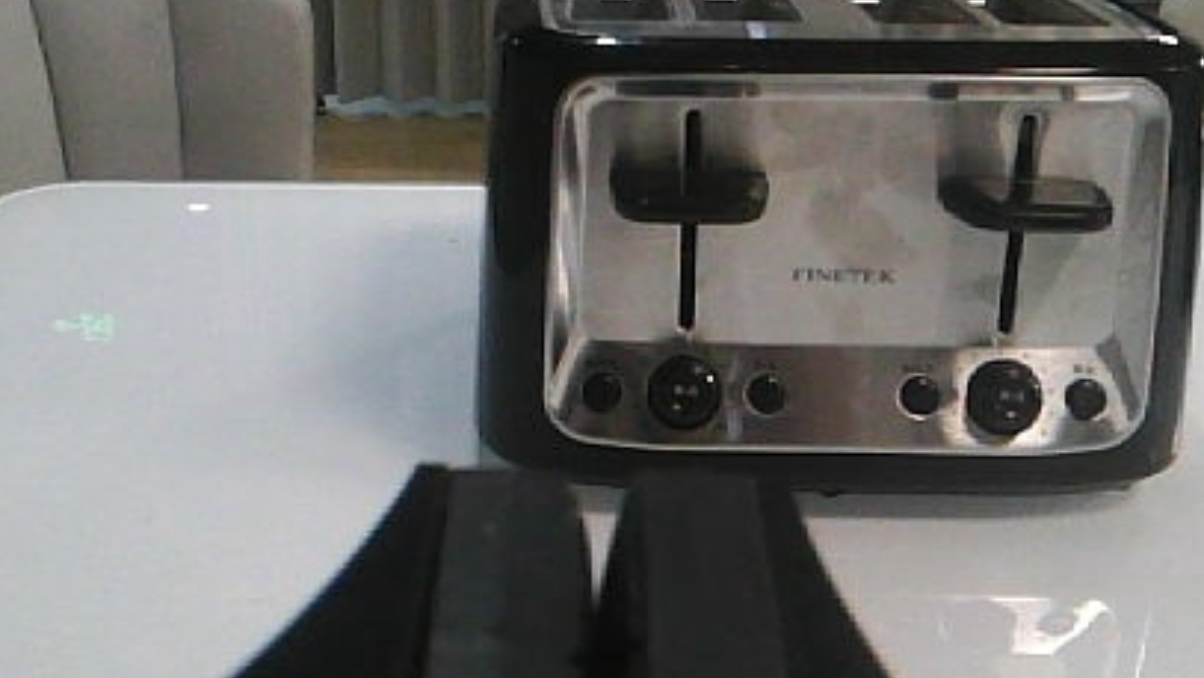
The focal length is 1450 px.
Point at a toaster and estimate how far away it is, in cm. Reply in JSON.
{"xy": [847, 223], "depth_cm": 50.3}
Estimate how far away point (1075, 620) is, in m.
0.469
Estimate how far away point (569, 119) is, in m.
0.491
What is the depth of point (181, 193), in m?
0.903
